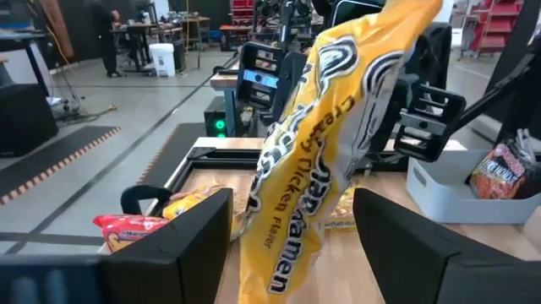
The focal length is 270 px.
Determine the lateral and vertical displacement of the end effector required to align it with the yellow packet at (x=316, y=146) in the end effector's frame.
right: 0.5 cm / up: 2.7 cm
So how far away from us is the yellow packet at (x=316, y=146) in this picture?
9.1 cm
